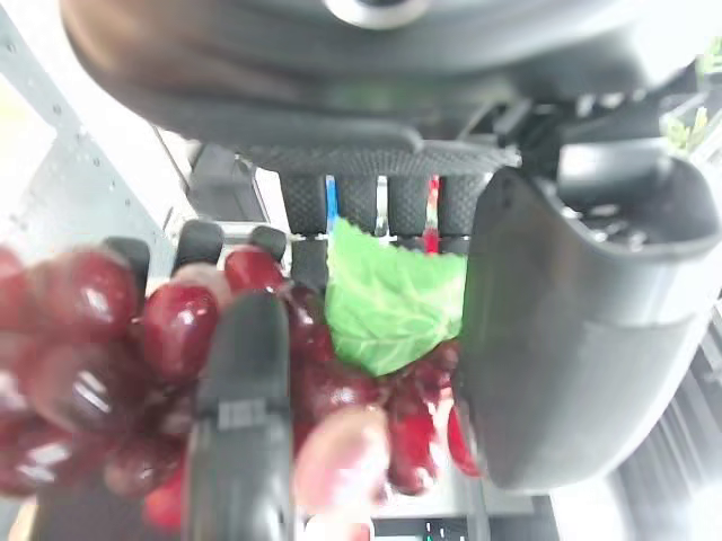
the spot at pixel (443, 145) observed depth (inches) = 2.5
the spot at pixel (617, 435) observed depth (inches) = 2.6
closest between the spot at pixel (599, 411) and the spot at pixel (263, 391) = spot at pixel (599, 411)
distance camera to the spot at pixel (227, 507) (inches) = 2.8
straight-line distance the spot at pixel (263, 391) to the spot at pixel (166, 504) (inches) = 2.2
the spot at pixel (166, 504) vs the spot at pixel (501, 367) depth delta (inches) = 1.2
